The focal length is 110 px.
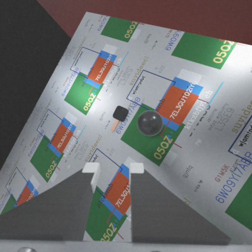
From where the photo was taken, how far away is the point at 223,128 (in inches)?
6.20

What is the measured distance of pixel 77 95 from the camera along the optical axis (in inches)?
10.06

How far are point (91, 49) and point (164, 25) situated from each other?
1073 mm

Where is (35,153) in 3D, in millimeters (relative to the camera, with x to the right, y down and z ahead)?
(-222, 67, 274)

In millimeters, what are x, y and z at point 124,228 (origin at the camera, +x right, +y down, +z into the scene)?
(-3, 168, 183)

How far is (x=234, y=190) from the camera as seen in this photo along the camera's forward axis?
145mm

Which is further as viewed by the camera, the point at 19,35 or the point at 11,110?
the point at 11,110

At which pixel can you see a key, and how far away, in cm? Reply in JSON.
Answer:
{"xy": [119, 116], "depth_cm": 21.0}

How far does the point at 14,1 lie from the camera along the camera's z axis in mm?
354

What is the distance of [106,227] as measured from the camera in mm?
192

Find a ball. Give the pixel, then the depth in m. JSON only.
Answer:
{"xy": [149, 123], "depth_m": 0.153}

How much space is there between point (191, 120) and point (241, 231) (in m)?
0.148

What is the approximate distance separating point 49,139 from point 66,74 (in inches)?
6.41

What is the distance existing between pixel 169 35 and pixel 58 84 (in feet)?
0.879

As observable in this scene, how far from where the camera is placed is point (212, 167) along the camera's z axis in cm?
15.6

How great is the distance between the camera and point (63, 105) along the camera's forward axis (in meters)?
0.266

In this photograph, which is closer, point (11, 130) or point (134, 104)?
point (134, 104)

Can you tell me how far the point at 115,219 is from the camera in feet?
0.621

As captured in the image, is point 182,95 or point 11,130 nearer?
point 182,95
